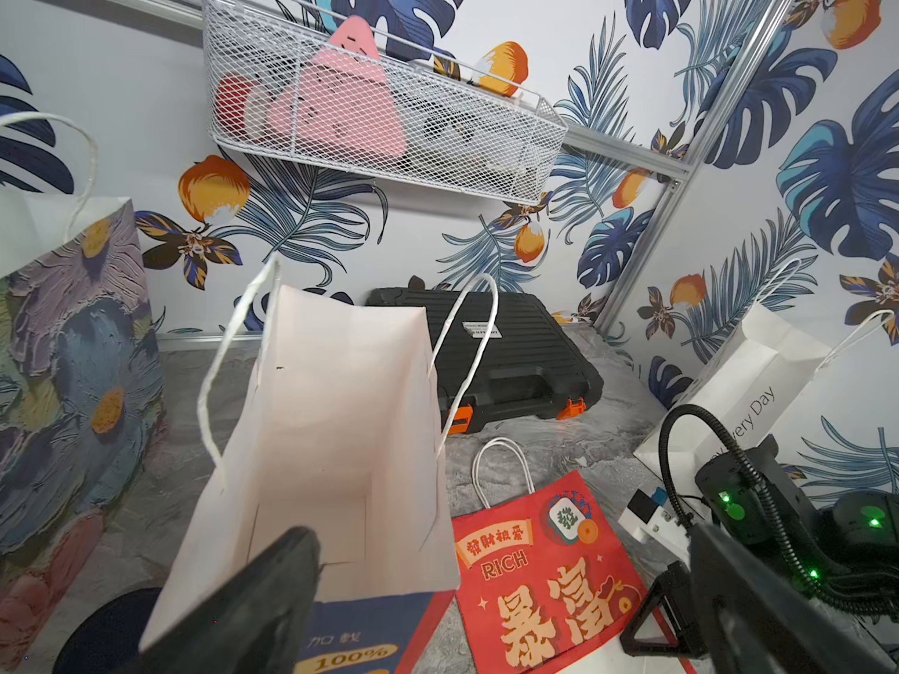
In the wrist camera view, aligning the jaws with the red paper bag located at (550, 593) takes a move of 52 millimetres right and 369 millimetres down.
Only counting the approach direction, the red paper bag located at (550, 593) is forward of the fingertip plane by 210 millimetres.
